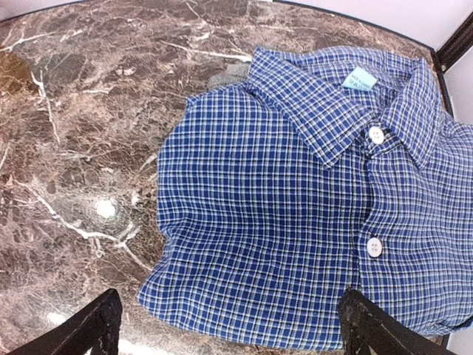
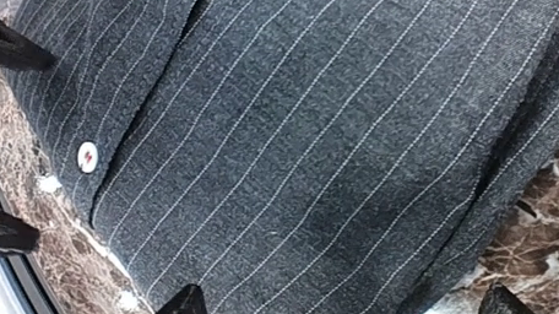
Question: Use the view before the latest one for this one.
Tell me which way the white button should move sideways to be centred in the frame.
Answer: left

